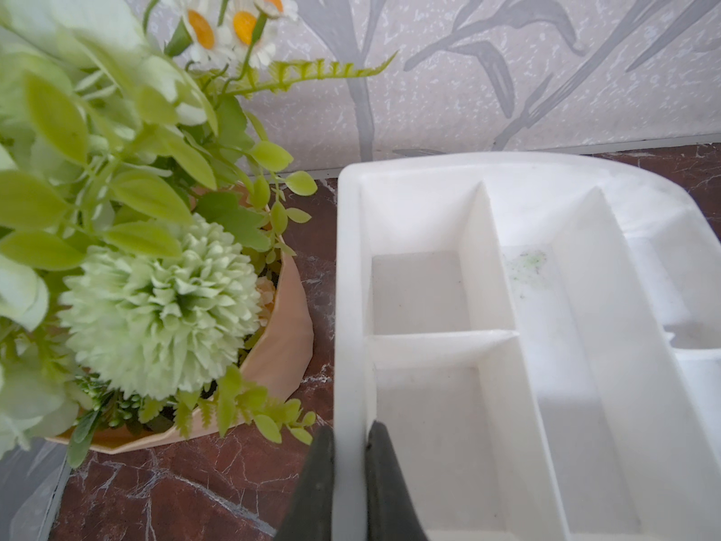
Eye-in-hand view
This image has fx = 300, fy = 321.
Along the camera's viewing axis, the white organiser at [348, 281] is 11 centimeters out.
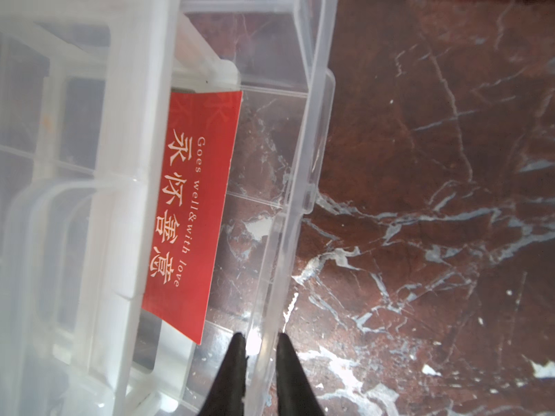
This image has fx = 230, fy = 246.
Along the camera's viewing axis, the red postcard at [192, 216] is 14 centimeters out.
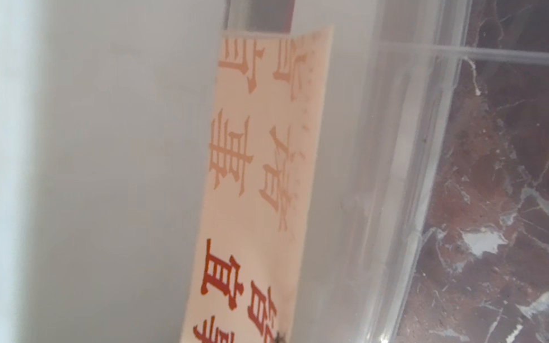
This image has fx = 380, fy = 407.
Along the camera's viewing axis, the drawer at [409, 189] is 24 centimeters out.
